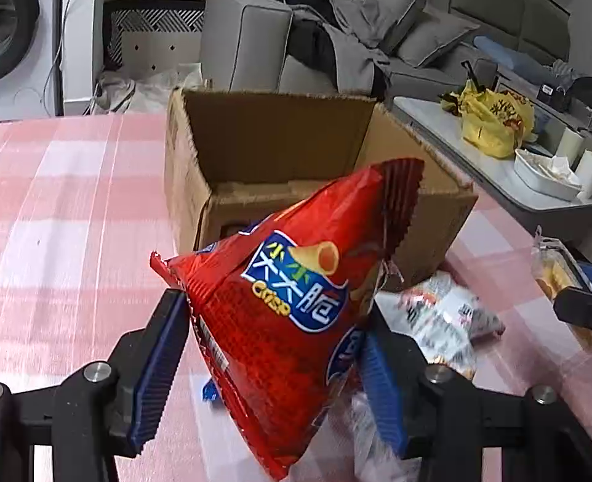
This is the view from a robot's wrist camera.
Please identify which of the open cardboard box at [279, 142] and the table at [2, 246] is nearest the camera.
[A] the table [B] the open cardboard box
[A] the table
Check: the red crisp bag at [292, 308] nearer than 3.8 centimetres to camera?
[A] No [B] Yes
[A] No
Can you tell me whether pixel [220, 187] or pixel [81, 97] is closer to the camera?
[A] pixel [220, 187] [B] pixel [81, 97]
[A] pixel [220, 187]
I want to know how far pixel [227, 219] is from the camera.
[A] 75 centimetres [B] 131 centimetres [C] 24 centimetres [D] 43 centimetres
[C] 24 centimetres
Check which of pixel [456, 77] and pixel [502, 367] is farther from the camera.
[A] pixel [502, 367] [B] pixel [456, 77]
[B] pixel [456, 77]
Looking at this photo, what's the depth of pixel [92, 410]?
[A] 3 centimetres [B] 6 centimetres
[B] 6 centimetres
How far does the camera sit from pixel [123, 44]?
[A] 121 centimetres [B] 221 centimetres
[B] 221 centimetres
